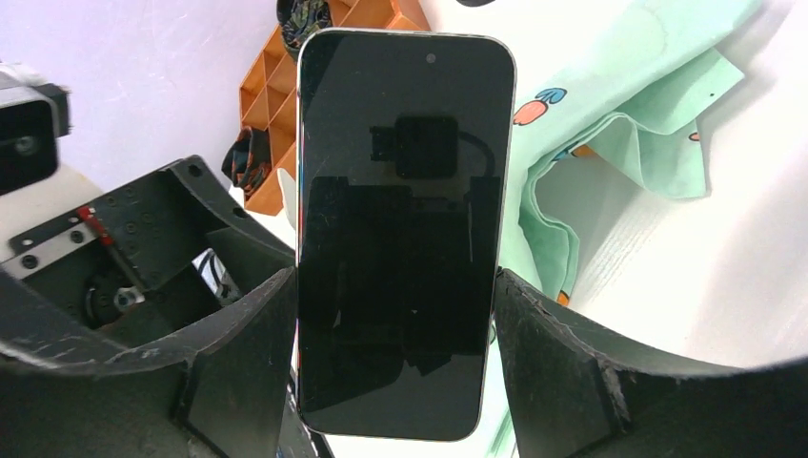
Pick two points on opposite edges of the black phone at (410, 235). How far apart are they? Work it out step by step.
Physical span ≈ 6.7 cm
Endpoints: (299, 228), (497, 241)
Span in pixels = √((497 − 299)² + (241 − 228)²) = 198 px
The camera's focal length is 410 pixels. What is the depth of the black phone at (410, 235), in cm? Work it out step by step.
Depth = focal length × physical span / span in pixels = 410 × 6.7 / 198 = 13.9 cm
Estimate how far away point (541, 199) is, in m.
0.293
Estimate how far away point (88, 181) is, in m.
0.196
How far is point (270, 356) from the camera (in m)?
0.110
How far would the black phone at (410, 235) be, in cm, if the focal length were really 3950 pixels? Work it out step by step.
Depth = focal length × physical span / span in pixels = 3950 × 6.7 / 198 = 133.7 cm
